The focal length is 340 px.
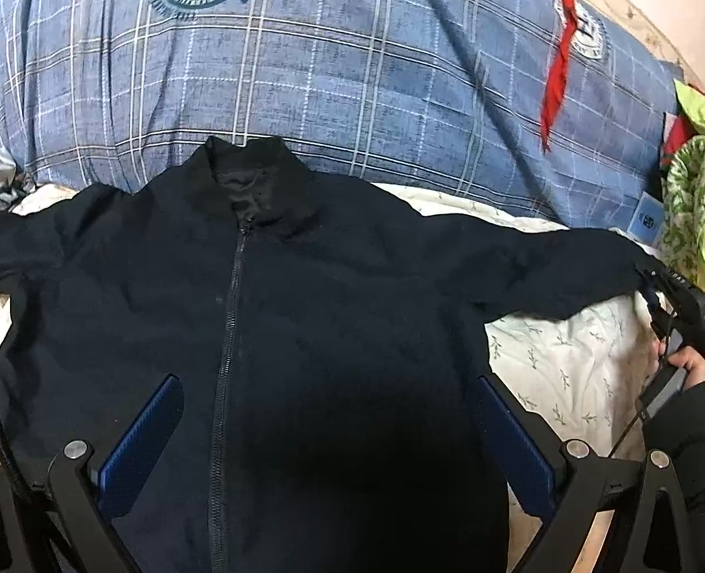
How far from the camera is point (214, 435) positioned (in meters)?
0.207

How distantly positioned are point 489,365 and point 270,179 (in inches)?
11.93

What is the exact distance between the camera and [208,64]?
1.052 feet

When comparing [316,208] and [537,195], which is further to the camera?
[537,195]

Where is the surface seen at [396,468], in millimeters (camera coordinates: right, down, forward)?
(34, 132, 223)

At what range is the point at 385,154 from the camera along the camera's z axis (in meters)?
0.411

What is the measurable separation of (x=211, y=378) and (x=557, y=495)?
0.772 ft

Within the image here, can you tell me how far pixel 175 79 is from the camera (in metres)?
0.318

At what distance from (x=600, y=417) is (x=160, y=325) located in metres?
0.434

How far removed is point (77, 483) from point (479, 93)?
1.665 feet

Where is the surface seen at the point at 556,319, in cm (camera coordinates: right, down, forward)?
(24.3, 4.0, 35.6)

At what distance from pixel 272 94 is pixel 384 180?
17.9 centimetres

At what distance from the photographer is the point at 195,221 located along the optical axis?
0.337m

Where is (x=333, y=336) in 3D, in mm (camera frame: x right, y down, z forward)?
(-16, 42, 284)

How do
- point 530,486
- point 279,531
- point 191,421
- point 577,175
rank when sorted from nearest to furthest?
point 530,486 < point 279,531 < point 191,421 < point 577,175

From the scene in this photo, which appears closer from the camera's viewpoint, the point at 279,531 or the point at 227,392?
the point at 279,531

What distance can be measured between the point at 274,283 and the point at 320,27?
312 mm

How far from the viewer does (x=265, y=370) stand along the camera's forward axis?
0.822 feet

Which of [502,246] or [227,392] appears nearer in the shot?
[227,392]

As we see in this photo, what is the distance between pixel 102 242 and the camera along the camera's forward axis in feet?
0.950

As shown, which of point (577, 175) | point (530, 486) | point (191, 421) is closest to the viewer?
point (530, 486)

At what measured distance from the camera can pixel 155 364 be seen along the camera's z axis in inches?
9.04

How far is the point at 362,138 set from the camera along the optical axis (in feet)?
1.305
